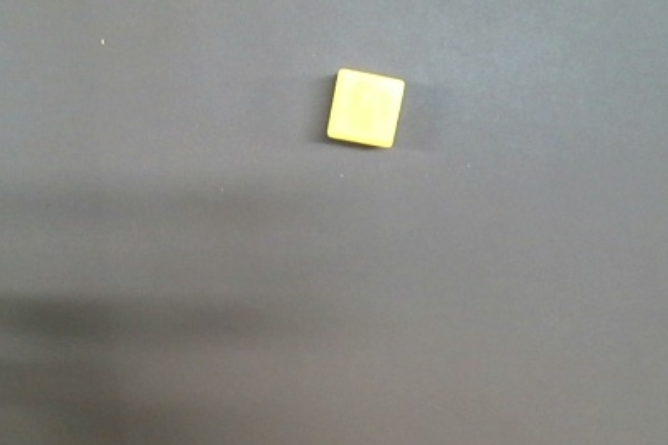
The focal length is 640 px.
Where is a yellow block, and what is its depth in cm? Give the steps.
Location: (364, 114)
Opposite edges: (359, 143), (372, 75)
Size in pixels = √((372 − 359)² + (143 − 75)²) = 69 px
True size ≈ 5.0 cm
Distance from the camera = focal length × true size ÷ size in pixels = 640 × 5.0 ÷ 69 = 46.4 cm
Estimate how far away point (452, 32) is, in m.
0.499
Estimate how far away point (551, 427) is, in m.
0.585
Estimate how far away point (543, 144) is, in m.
0.520
